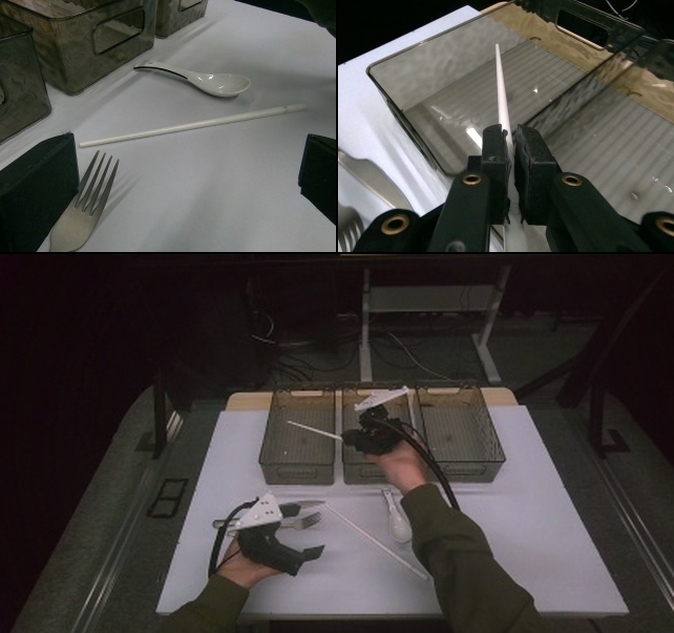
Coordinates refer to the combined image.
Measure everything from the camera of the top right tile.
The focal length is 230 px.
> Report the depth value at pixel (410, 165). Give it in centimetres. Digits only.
23.9
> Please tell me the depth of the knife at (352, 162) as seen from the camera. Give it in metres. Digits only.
0.236
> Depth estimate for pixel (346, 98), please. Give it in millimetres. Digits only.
293
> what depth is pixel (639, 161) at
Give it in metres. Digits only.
0.247
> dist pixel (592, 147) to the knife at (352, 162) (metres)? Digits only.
0.264
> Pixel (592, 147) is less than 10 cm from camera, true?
no
